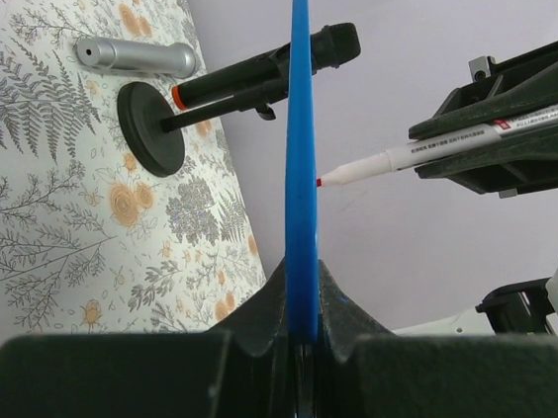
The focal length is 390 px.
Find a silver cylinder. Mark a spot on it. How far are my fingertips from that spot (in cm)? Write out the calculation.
Where the fingertips would meet: pixel (305, 266), depth ≈ 14.9 cm
Silver cylinder: pixel (102, 52), depth ≈ 37.5 cm
Forward = object depth − fingertip depth = 37.5 − 14.9 = 22.6 cm
Right of the fingertips ≈ -20.0 cm
Down from the fingertips ≈ -18.1 cm
Distance = √(forward² + right² + down²) = √(22.6² + (-20.0)² + (-18.1)²) = 35.2 cm
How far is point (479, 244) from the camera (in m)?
0.758
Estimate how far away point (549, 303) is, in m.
0.461
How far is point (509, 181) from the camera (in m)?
0.205
